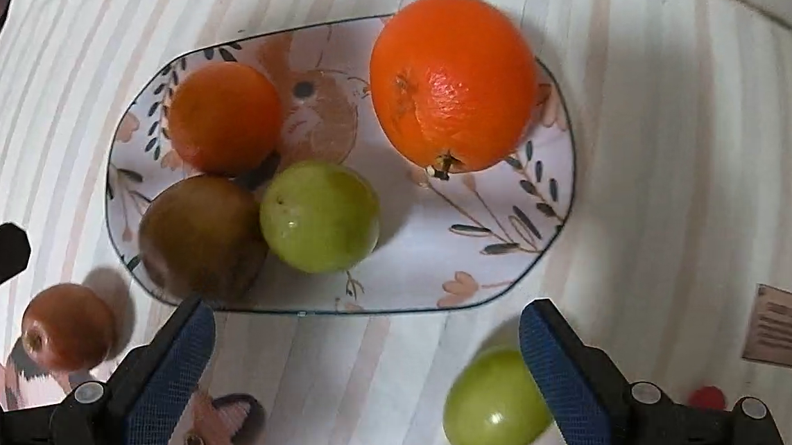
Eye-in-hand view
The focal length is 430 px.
| the green apple near [320, 212] width estimate | 5.1 centimeters. |
| greater camera distance (the green apple near [320, 212], the patterned plate near [458, 240]) | The patterned plate. |
| the orange near [451, 71] z distance from camera | 16.1 centimeters. |
